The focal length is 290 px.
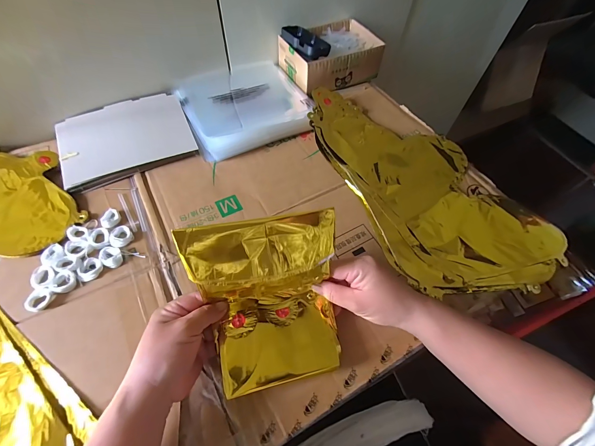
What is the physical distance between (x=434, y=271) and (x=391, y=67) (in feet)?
2.133

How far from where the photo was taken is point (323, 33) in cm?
63.1

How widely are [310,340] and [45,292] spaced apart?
0.329 m

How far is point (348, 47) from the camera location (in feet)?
2.044

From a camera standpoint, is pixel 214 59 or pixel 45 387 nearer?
pixel 45 387

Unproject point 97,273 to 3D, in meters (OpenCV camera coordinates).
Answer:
(-0.260, 0.066, 0.372)

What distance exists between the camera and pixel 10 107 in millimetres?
499

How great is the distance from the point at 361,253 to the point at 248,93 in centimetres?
38.8

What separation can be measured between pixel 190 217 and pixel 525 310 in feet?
2.869

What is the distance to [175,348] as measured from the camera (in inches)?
10.29

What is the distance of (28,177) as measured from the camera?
446 millimetres

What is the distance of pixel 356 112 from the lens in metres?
0.551

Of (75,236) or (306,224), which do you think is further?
(75,236)

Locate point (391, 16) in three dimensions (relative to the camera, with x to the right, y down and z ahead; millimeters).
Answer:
(229, -502, 696)

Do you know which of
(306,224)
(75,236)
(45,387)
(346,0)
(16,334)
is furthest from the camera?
(346,0)

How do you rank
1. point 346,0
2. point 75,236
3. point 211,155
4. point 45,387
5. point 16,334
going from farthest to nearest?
point 346,0, point 211,155, point 75,236, point 16,334, point 45,387

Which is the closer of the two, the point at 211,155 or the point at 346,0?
the point at 211,155

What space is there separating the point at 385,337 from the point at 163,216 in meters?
0.351

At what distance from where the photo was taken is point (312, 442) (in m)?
0.446

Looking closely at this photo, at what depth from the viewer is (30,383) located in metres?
0.302

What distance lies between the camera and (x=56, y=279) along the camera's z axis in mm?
360

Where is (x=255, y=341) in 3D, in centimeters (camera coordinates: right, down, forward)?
(-4.5, 12.8, 30.9)

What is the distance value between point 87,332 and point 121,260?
0.094 meters
